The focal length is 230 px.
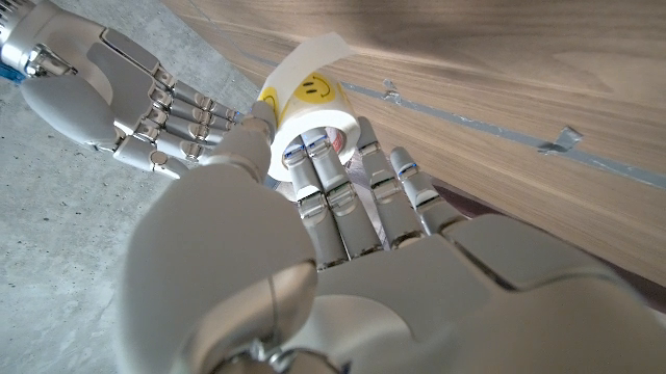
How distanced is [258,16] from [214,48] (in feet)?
1.448

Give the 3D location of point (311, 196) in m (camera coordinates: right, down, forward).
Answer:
(-0.009, 0.002, 0.128)

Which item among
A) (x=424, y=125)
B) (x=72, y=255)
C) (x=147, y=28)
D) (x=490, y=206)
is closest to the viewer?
(x=424, y=125)

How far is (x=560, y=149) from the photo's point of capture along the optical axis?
0.648 feet

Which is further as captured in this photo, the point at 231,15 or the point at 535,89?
the point at 231,15

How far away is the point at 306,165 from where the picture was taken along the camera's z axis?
13.7 centimetres

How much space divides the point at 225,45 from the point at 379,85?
465mm

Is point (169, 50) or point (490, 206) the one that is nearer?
point (490, 206)

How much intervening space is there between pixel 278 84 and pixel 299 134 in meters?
0.028

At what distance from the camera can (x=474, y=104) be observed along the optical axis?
21.5cm

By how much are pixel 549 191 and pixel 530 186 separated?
20 millimetres

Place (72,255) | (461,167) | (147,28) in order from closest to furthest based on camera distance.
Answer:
1. (461,167)
2. (147,28)
3. (72,255)

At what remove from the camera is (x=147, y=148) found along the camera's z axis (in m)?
0.206

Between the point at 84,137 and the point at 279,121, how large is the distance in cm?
17.9

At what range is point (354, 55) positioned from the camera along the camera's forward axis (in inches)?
10.28

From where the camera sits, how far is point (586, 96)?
0.144 metres

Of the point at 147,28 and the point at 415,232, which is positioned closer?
the point at 415,232

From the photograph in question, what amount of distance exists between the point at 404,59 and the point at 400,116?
120 millimetres

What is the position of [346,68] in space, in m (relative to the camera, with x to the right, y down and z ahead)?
(0.023, -0.149, 0.299)

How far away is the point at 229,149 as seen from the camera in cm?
8.8

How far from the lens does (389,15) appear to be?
7.08 inches

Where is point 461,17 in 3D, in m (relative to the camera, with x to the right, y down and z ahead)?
(0.085, -0.103, 0.147)

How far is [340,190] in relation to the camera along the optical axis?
0.125 metres
